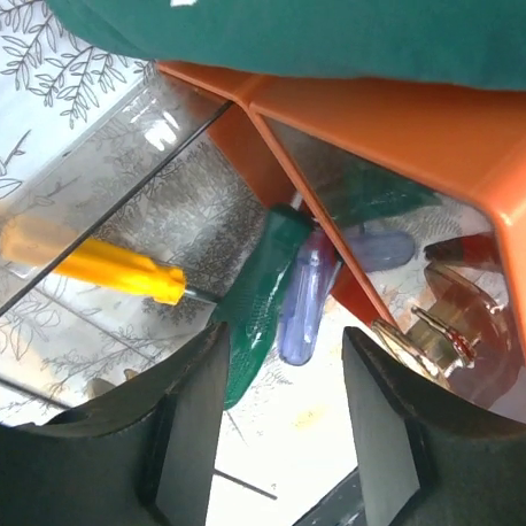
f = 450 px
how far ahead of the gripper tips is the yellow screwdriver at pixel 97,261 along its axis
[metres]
0.028

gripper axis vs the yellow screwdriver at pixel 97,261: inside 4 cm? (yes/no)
No

